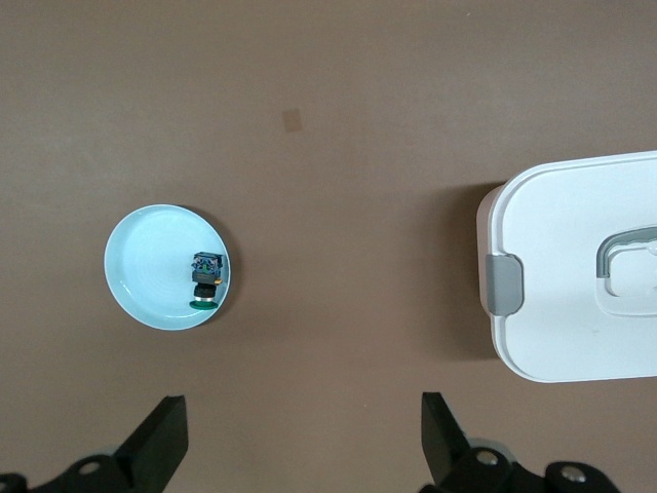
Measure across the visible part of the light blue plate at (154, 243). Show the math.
Real span: about 18.4 cm
Edges: (167, 204), (167, 329)
Apparent span = 329 - 204 = 125 px
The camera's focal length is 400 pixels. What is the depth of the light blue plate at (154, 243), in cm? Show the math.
Distance = focal length * real span / apparent span = 400 * 18.4 / 125 = 58.9 cm
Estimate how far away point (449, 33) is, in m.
0.52
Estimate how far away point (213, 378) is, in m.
0.62
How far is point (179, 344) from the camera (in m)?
0.61
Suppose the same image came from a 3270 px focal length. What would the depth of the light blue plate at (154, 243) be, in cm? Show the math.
Distance = focal length * real span / apparent span = 3270 * 18.4 / 125 = 481.3 cm
